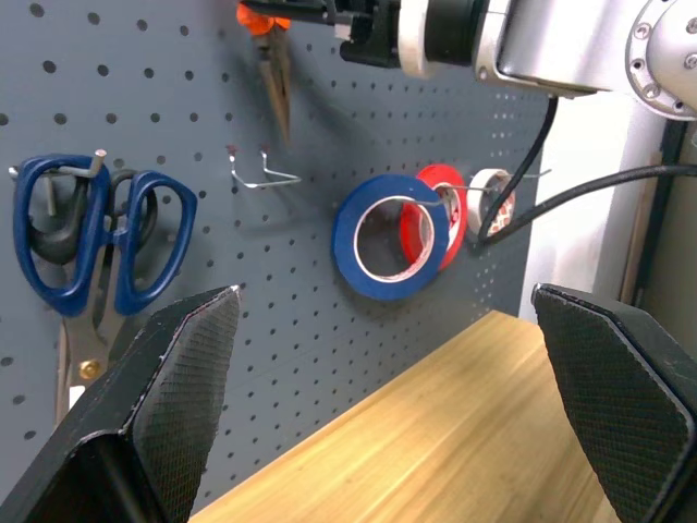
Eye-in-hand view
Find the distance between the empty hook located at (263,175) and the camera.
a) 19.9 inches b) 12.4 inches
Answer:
b
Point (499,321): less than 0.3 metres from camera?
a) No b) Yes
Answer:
a
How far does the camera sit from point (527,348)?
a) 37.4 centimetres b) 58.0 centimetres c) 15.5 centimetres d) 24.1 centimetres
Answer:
b
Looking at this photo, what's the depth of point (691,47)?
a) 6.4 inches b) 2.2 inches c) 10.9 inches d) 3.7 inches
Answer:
a
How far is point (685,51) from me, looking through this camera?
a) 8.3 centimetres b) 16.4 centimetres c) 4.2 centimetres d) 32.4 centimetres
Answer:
b
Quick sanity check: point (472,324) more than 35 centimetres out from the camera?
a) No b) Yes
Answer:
b
